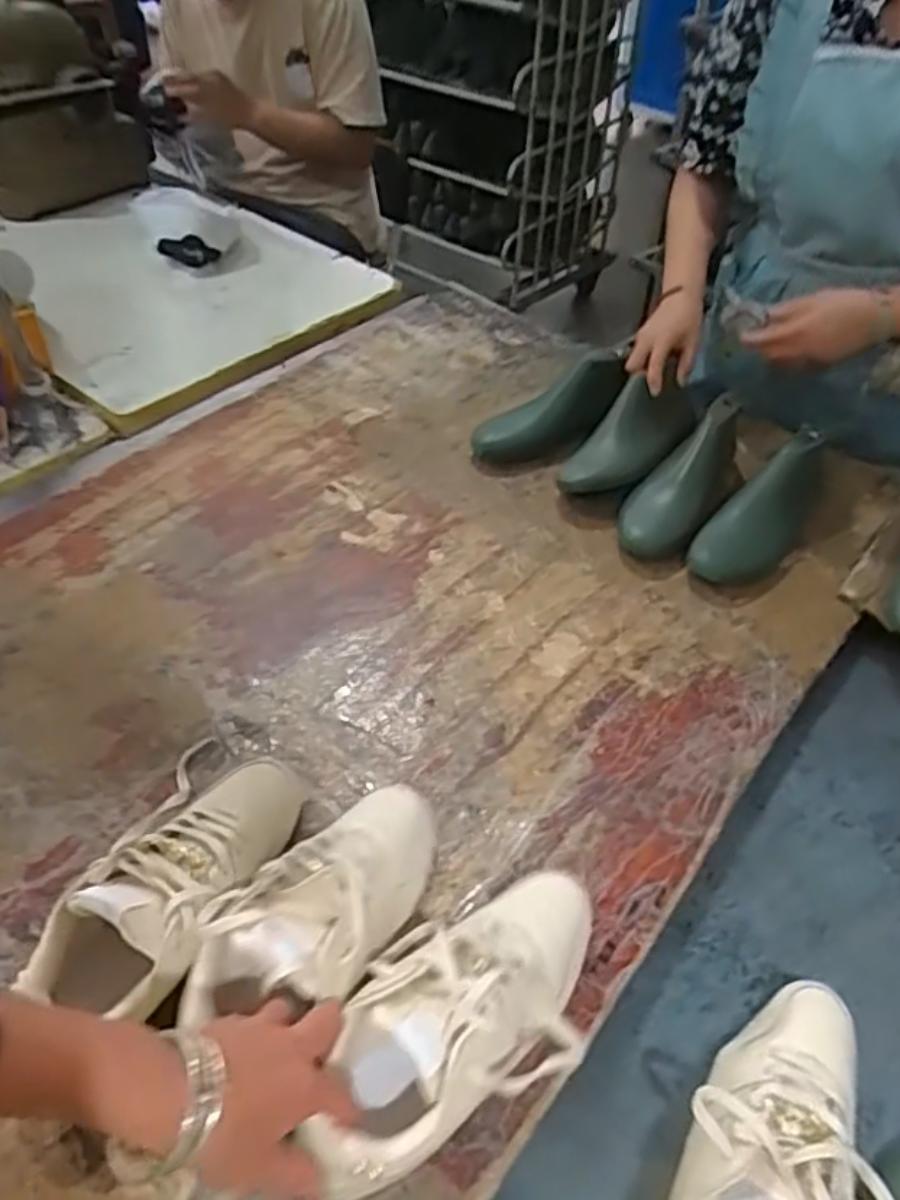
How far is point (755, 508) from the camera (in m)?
0.88
